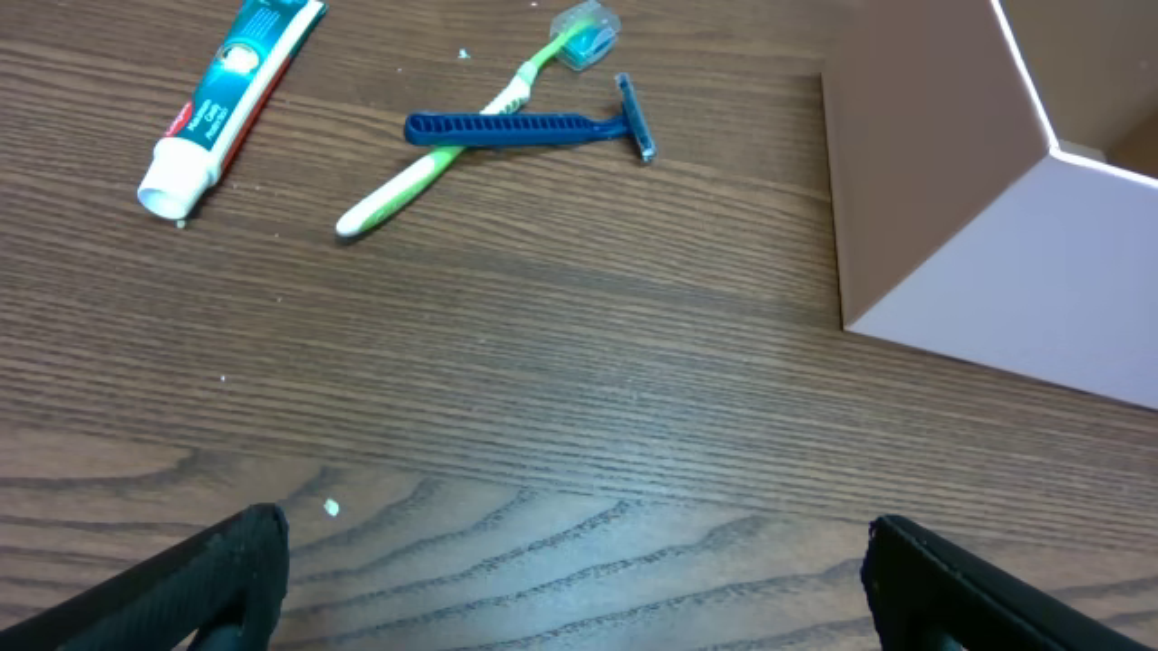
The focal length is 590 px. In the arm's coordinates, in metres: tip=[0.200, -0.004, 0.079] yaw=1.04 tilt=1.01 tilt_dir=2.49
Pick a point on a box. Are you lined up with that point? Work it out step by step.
Box: at (990, 96)
Where the gripper would land if it went straight down: (515, 599)
Gap right in the image ≈ 0.141 m
Gap up in the image ≈ 0.151 m
Image right, in the arm's axes = (cos(yaw), sin(yaw)) = (cos(1.04), sin(1.04)) = (0.506, 0.862)
Image up, in the arm's axes = (-sin(yaw), cos(yaw)) = (-0.862, 0.506)
Move = gap right · image right + gap up · image up = 0.141 · (0.506, 0.862) + 0.151 · (-0.862, 0.506) = (-0.059, 0.198) m
Target = tip + move = (0.200, -0.004) + (-0.059, 0.198) = (0.141, 0.194) m
Distance to move = √((-0.059)² + 0.198²) = 0.207 m
Lined up (within 0.02 m)? 0.207 ≥ 0.02, so no
